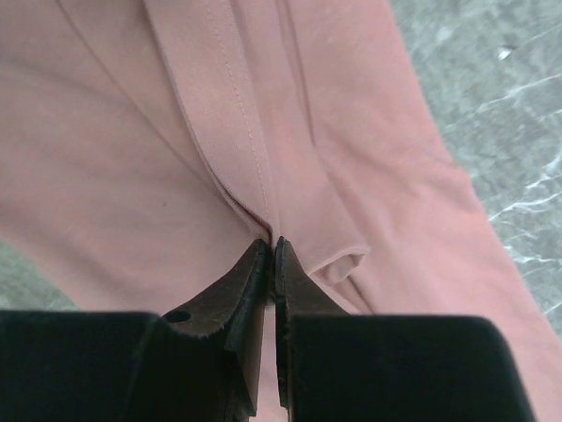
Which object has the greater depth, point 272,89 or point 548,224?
Of the two, point 272,89 and point 548,224, the farther is point 548,224.
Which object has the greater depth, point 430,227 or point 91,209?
Of the two, point 430,227 and point 91,209, the farther is point 430,227.
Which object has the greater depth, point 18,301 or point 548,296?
Of the two, point 18,301 and point 548,296, the farther is point 548,296.
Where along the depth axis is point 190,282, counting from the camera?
Measured from the camera, point 190,282 is 19.4 centimetres away.
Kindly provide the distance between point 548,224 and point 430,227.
The distance from point 548,224 to point 430,227 is 11.0 centimetres.
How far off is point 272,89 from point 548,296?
As the crow flies, point 548,296 to point 272,89 is 28.0 centimetres.
